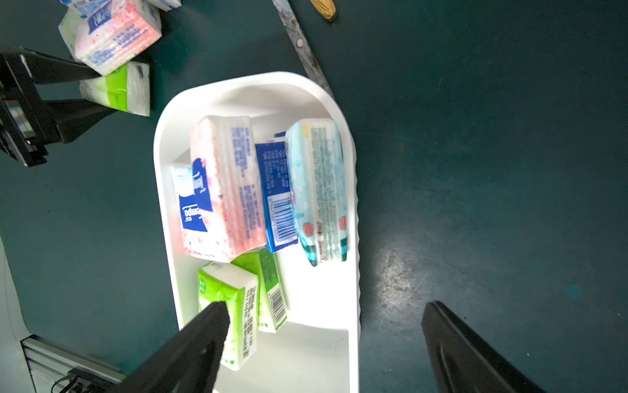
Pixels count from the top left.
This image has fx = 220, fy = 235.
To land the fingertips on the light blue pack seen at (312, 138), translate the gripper 0.008 m left, 0.060 m up and 0.052 m forward.
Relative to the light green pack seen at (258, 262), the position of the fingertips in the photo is lower.
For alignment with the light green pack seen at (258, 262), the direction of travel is left.
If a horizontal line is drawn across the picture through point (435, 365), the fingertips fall above it.
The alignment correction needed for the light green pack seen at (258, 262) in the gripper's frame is 0.062 m left and 0.060 m down.
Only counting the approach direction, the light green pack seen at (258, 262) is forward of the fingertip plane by 0.096 m.
